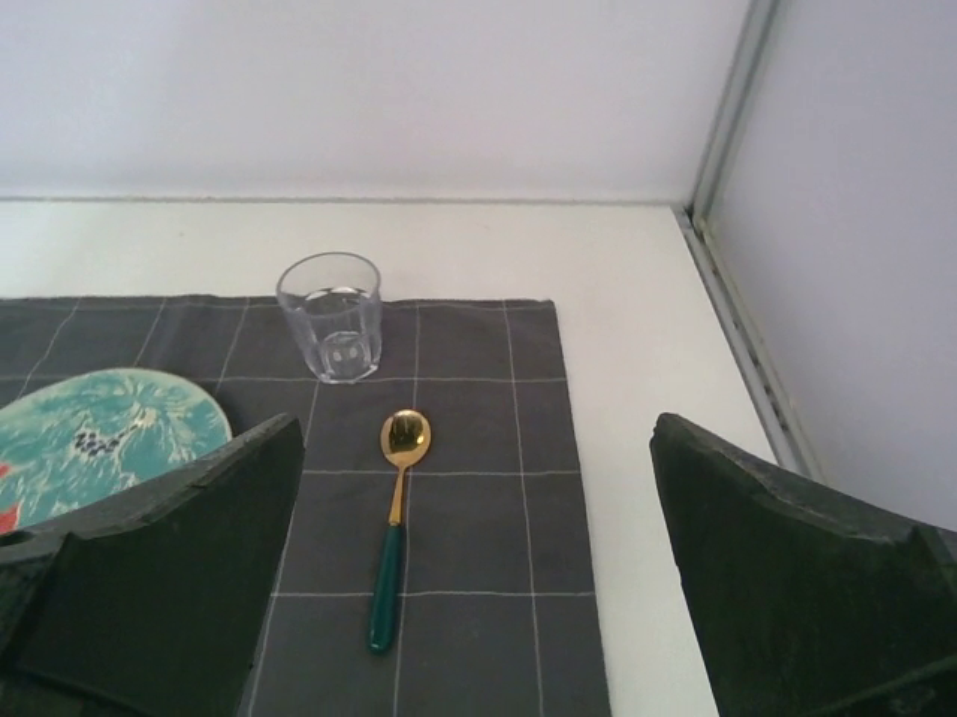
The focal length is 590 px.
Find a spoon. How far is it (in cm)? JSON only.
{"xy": [407, 432], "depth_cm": 45.8}
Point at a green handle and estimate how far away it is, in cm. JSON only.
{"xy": [383, 619], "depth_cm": 37.4}
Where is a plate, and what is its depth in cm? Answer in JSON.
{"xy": [94, 433], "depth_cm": 46.3}
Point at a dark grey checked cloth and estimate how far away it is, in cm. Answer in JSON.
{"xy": [500, 638], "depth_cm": 37.2}
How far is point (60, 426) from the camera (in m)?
0.464
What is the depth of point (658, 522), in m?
0.433
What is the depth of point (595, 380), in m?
0.530
